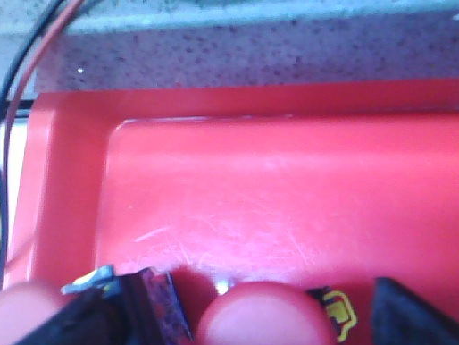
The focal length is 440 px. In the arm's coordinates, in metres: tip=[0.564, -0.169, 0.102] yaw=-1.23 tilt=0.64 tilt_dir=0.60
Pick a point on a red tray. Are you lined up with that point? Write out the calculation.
Red tray: at (305, 196)
Going straight down, the gripper lands at: (245, 317)
Error right in the image ≈ 0.016 m
Error up in the image ≈ 0.051 m
Image right, in the arm's axes = (cos(yaw), sin(yaw)) = (cos(-1.23), sin(-1.23)) = (0.334, -0.942)
Image up, in the arm's axes = (-sin(yaw), cos(yaw)) = (0.942, 0.334)
Move = error right × image right + error up × image up = 0.016 × (0.334, -0.942) + 0.051 × (0.942, 0.334) = (0.053, 0.002) m
New position = tip + move = (0.564, -0.169) + (0.053, 0.002) = (0.617, -0.167) m
Length of the move = √(0.053² + 0.002²) = 0.053 m
Lined up (within 0.02 m)? 0.053 ≥ 0.02, so no
